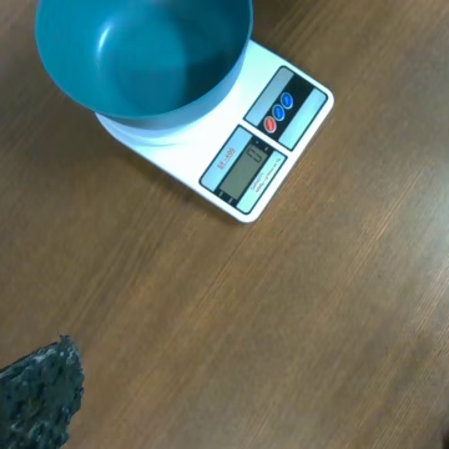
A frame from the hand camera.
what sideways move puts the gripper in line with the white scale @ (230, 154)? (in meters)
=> 0.04 to the left
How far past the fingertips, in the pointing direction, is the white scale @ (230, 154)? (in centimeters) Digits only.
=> 30
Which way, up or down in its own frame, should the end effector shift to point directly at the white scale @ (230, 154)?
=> down
